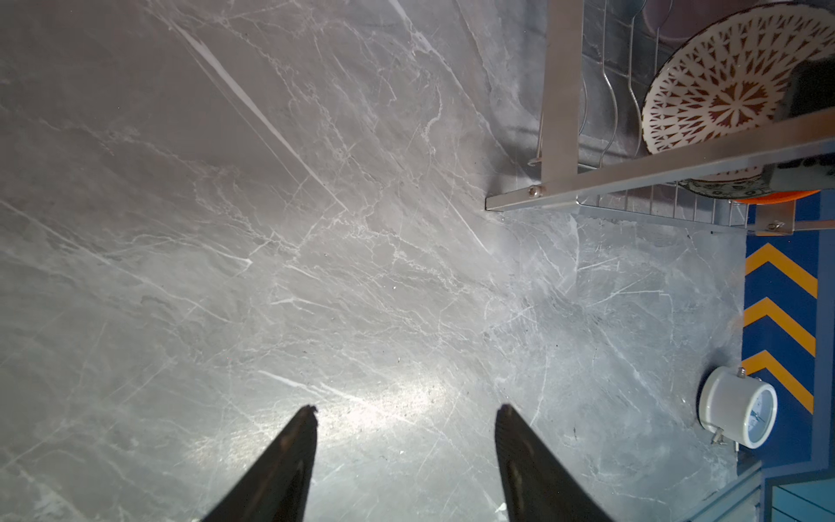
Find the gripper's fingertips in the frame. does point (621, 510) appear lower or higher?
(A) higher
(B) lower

B

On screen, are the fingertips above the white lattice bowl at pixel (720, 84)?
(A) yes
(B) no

B

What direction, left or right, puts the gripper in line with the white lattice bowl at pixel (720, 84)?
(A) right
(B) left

A

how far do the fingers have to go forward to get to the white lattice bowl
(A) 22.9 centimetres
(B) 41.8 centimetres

A

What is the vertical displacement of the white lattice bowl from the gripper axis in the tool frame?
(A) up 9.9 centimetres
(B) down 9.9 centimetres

A

